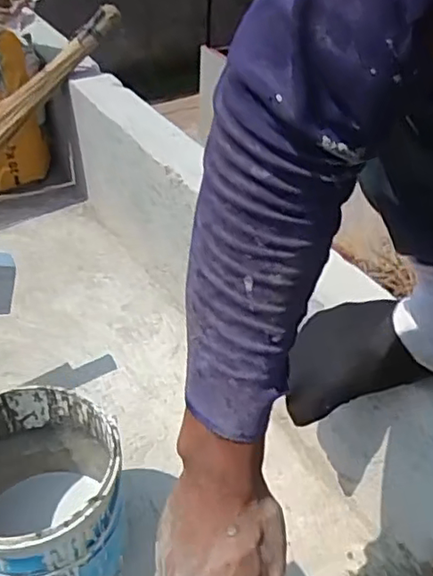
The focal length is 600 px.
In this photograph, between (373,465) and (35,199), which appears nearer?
(373,465)

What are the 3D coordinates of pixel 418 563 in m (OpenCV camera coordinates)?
(0.222, 0.303, 0.651)

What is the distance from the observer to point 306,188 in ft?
1.00

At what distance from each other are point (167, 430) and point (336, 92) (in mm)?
624

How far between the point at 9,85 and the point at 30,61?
0.192ft

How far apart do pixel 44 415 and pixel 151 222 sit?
43.0 centimetres

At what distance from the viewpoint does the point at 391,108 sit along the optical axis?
268 mm

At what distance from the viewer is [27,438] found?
67.0 centimetres

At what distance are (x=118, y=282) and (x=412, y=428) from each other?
1.942 feet

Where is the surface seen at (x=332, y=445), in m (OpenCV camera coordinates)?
(0.144, 0.196, 0.738)

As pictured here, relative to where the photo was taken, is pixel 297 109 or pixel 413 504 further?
pixel 413 504

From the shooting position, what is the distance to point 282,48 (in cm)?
27.8

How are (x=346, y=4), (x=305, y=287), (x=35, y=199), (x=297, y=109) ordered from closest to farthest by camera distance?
(x=346, y=4), (x=297, y=109), (x=305, y=287), (x=35, y=199)

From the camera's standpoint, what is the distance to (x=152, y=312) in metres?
0.98

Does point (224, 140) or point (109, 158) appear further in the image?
point (109, 158)

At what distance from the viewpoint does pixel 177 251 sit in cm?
93.5

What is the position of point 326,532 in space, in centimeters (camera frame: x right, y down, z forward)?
(13.2, 29.4, 70.7)

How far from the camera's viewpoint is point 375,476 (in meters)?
0.68

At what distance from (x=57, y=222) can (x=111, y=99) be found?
26.3 cm

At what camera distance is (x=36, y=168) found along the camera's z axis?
1.24 metres

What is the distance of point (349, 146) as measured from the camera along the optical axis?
11.57 inches

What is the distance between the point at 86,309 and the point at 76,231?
0.23m

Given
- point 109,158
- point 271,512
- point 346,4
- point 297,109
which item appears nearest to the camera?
point 346,4
